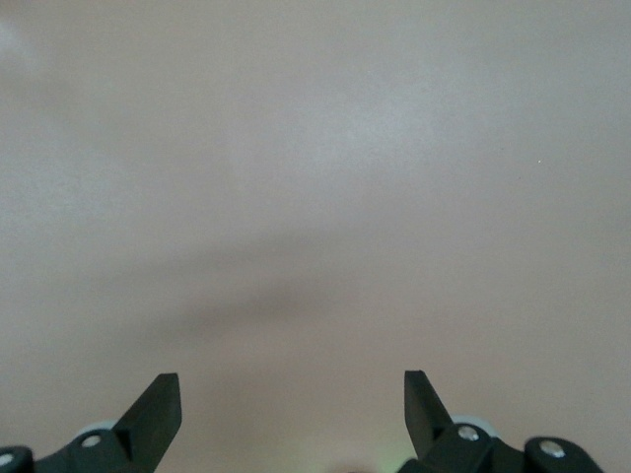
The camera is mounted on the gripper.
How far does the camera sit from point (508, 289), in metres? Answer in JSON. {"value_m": 0.66}
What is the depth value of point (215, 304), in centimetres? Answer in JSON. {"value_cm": 66}
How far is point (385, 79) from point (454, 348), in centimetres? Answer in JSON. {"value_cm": 47}
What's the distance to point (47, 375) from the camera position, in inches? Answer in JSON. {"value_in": 27}
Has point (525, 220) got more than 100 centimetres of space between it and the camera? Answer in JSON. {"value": false}
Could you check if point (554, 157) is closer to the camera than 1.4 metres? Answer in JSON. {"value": true}
